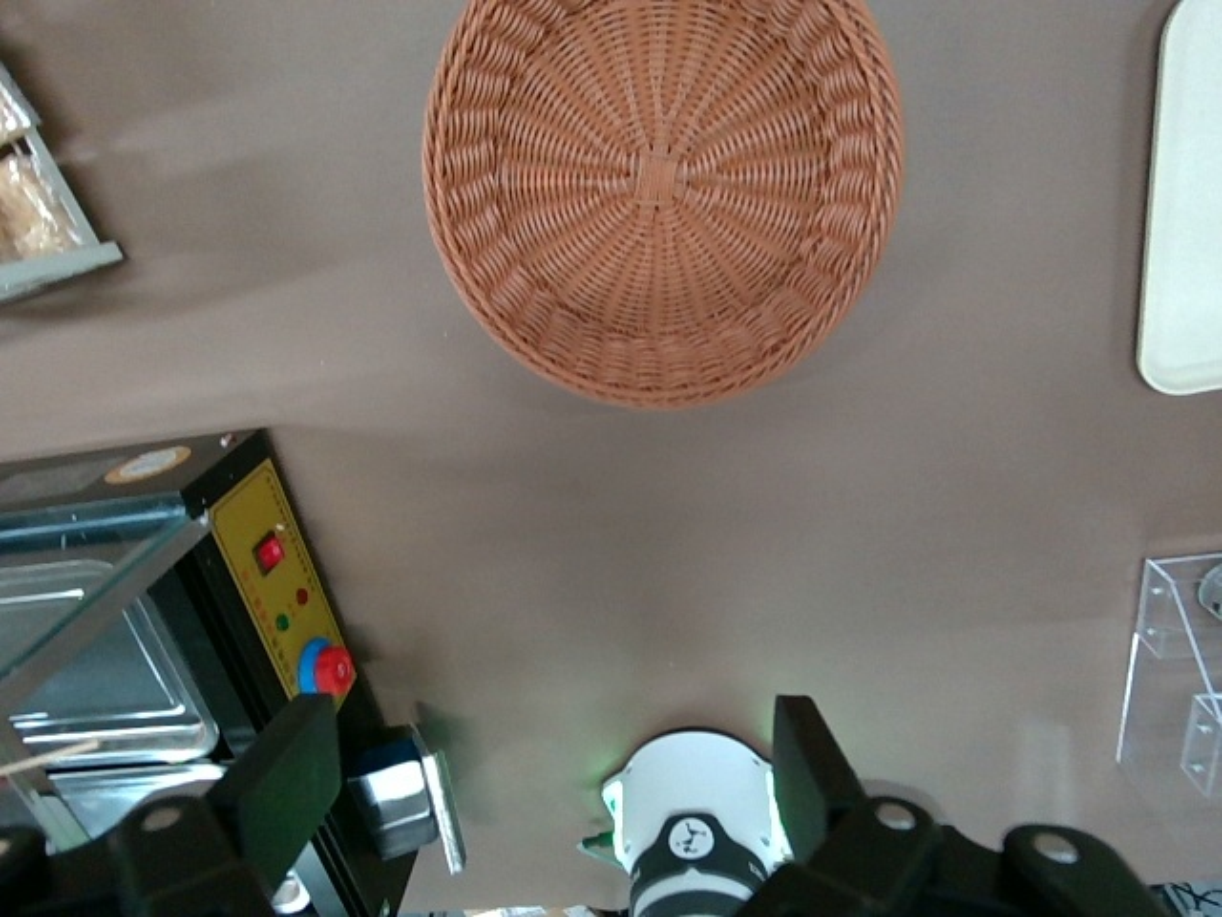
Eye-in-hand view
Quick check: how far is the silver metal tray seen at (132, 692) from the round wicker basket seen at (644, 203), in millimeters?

557mm.

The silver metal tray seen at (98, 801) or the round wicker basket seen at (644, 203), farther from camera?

The silver metal tray.

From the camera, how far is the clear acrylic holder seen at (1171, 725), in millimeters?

673mm.

